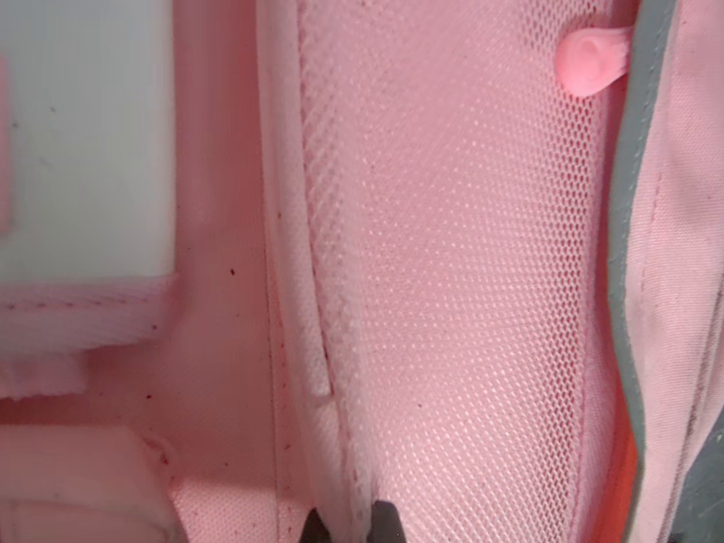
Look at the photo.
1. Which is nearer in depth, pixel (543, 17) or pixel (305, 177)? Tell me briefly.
Pixel (305, 177), by the look of it.
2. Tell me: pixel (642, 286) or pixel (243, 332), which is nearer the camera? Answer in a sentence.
It's pixel (243, 332).
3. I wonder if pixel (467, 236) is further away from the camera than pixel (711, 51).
no
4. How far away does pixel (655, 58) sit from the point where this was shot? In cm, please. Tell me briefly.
Depth: 12 centimetres.
